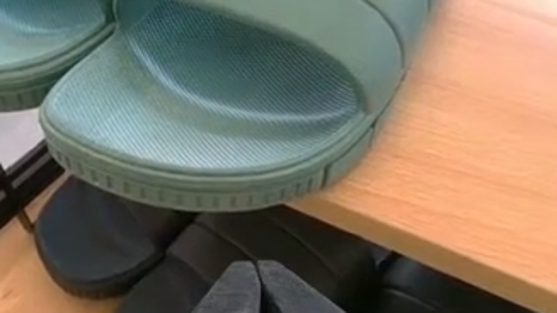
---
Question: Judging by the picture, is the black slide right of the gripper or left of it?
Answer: left

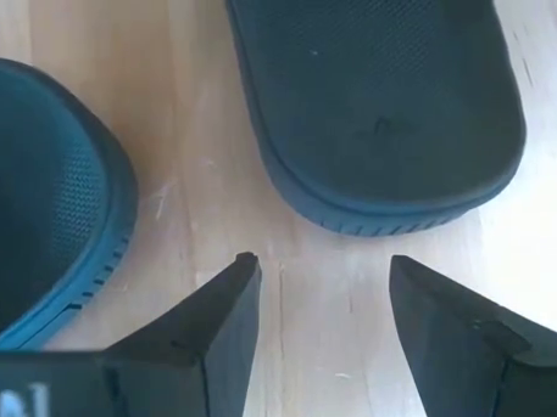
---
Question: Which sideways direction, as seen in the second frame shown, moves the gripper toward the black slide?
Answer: right

